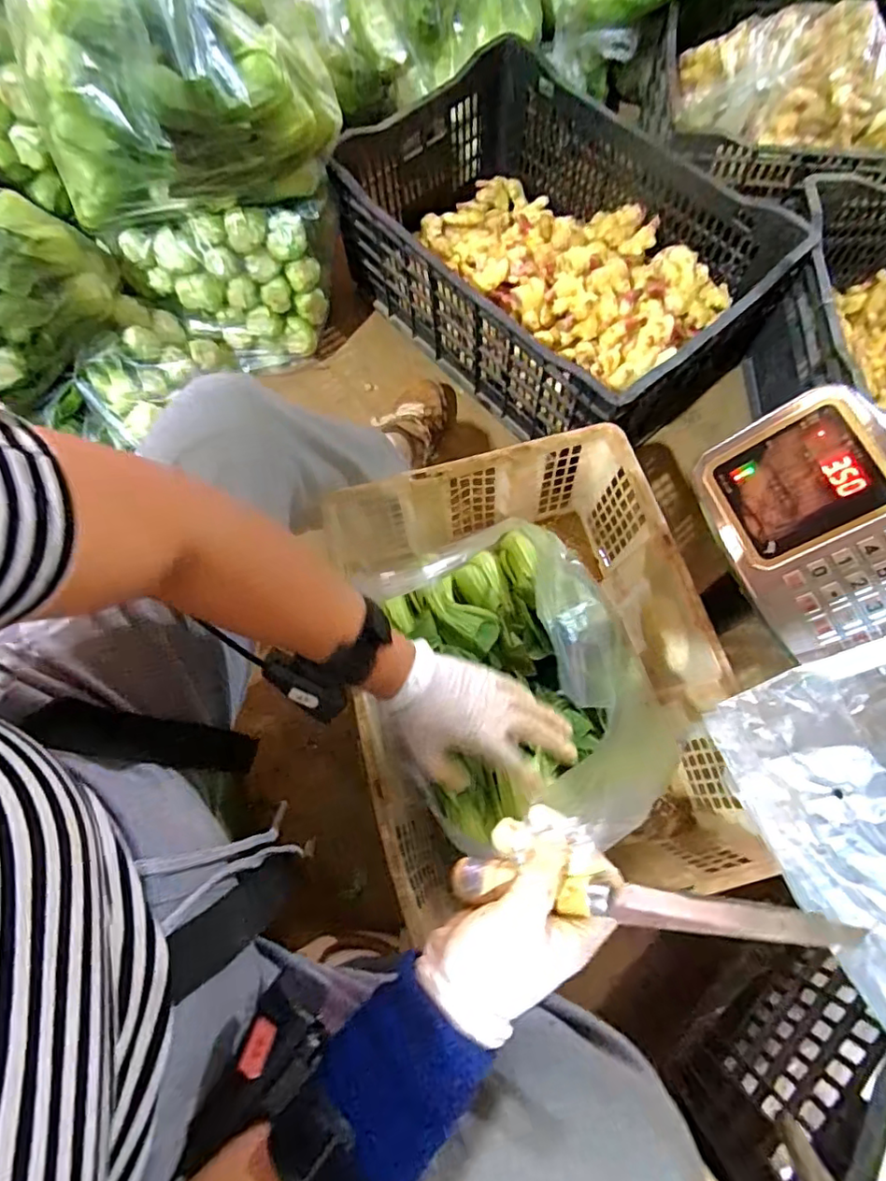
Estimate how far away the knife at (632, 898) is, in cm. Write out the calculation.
Edges: (451, 880), (860, 940)
True size across the line of sight ≈ 21.3 cm
Apparent size = √((860 - 451)² + (940 - 880)²) = 413 px
Focal length ≈ 570 px
Depth = focal length × true size / apparent size = 570 × 21.3 / 413 = 29.4 cm
